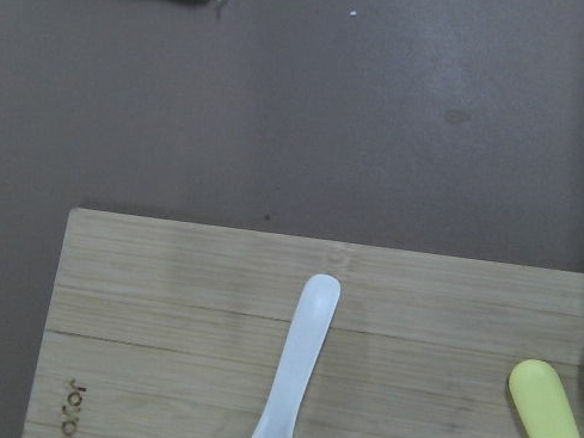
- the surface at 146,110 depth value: 31.4 centimeters
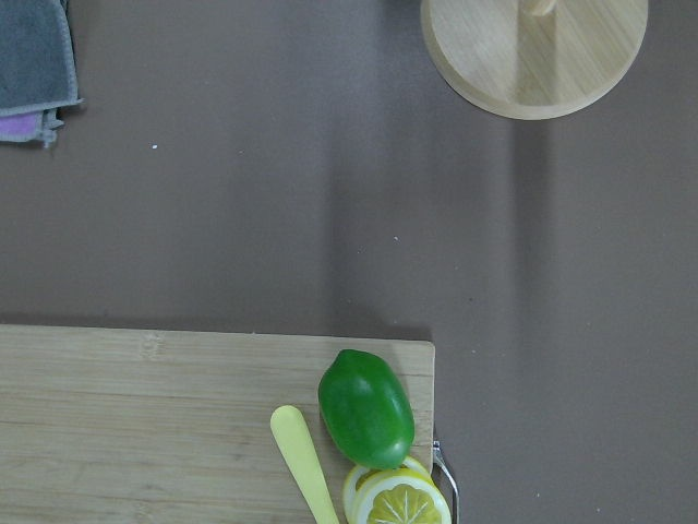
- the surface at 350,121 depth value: 35.2 centimeters
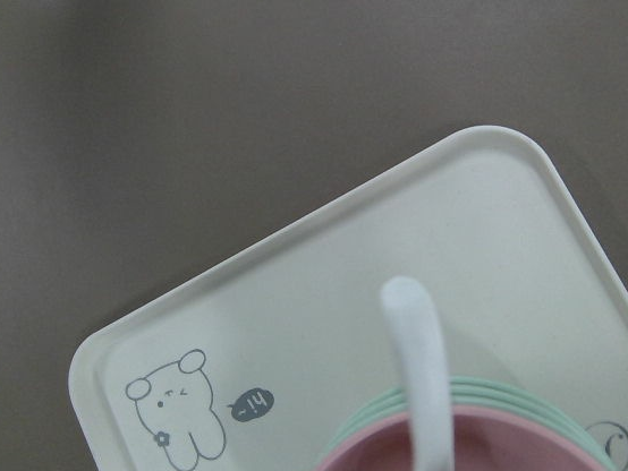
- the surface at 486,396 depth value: 25.6 centimeters
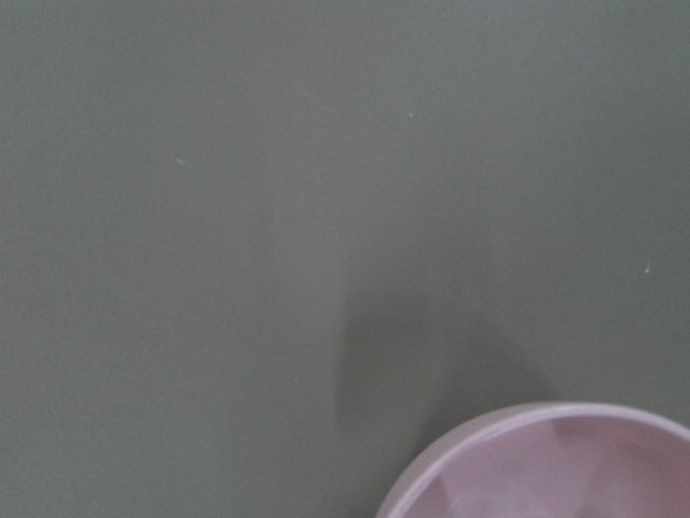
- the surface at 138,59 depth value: 18.6 centimeters
